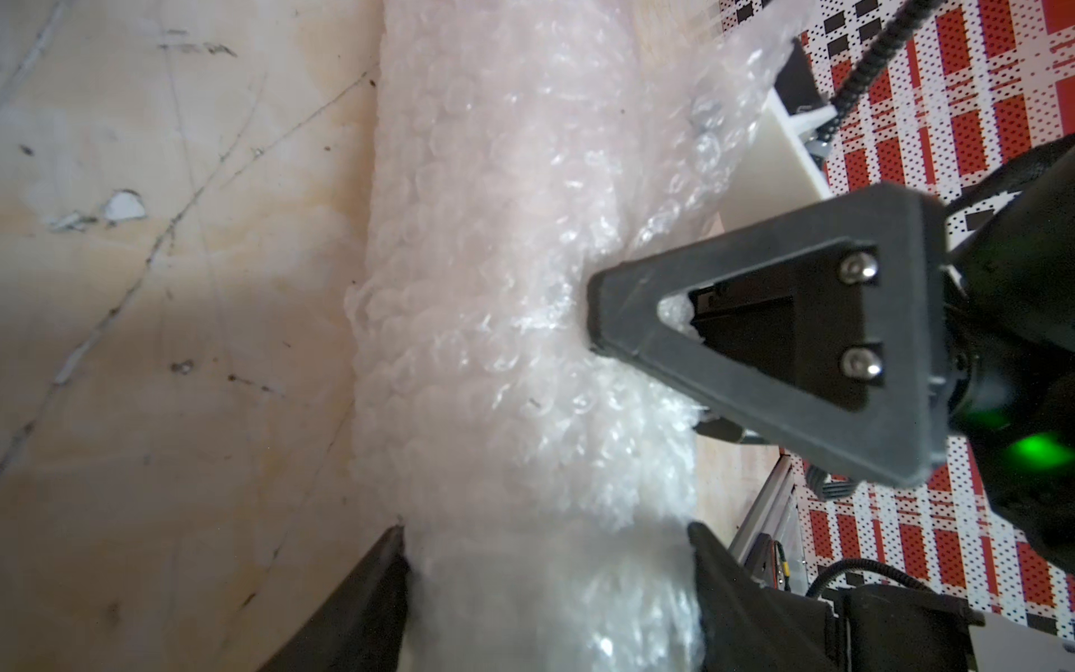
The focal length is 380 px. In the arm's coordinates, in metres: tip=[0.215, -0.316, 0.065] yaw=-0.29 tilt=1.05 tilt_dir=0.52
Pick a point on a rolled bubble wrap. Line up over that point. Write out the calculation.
Rolled bubble wrap: pixel (494, 262)
Going straight down, the gripper lands at: (541, 545)
Gap right in the image ≈ -0.027 m
Gap up in the image ≈ 0.061 m
Image right, in the arm's axes = (cos(yaw), sin(yaw)) = (cos(-0.29), sin(-0.29)) = (0.958, -0.286)
Image up, in the arm's axes = (-sin(yaw), cos(yaw)) = (0.286, 0.958)
Move = gap right × image right + gap up × image up = -0.027 × (0.958, -0.286) + 0.061 × (0.286, 0.958) = (-0.008, 0.066) m
Target = tip + move = (0.215, -0.316) + (-0.008, 0.066) = (0.207, -0.250) m
Distance to move = √((-0.008)² + 0.066²) = 0.066 m
Lined up already (within 0.02 m)? 0.066 ≥ 0.02, so no
